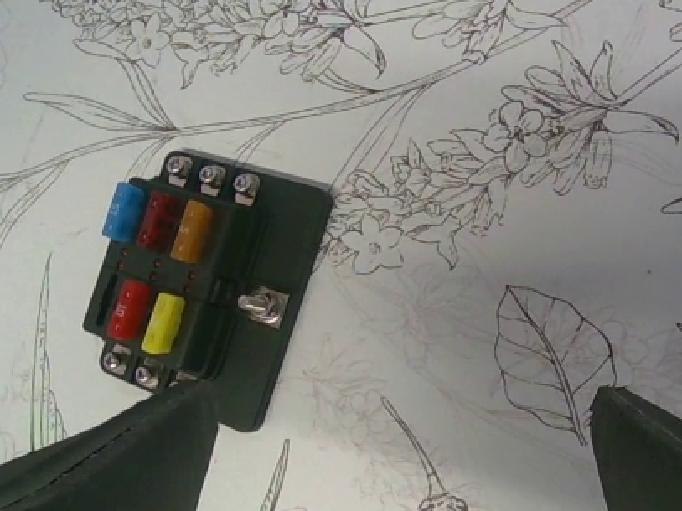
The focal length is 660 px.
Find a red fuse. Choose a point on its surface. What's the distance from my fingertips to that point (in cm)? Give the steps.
Where the fingertips would meet: pixel (387, 400), depth ≈ 14.9 cm
Red fuse: pixel (133, 304), depth ≈ 21.1 cm
Ahead = object depth - fingertip depth = 21.1 - 14.9 = 6.2 cm
Right of the fingertips ≈ -8.4 cm
Down from the fingertips ≈ -2.3 cm
Total distance = √(ahead² + right² + down²) = √(6.2² + (-8.4)² + (-2.3)²) = 10.7 cm
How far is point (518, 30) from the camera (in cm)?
20.7
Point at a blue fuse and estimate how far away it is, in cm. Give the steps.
Location: (129, 200)
Edges: (116, 239), (134, 187)
Size in pixels = √((134 - 116)² + (239 - 187)²) = 55 px
Real size ≈ 1.8 cm
Distance from the camera = focal length × real size / size in pixels = 660 × 1.8 / 55 = 21.6 cm
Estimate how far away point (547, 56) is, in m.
0.203
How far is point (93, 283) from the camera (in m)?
0.253
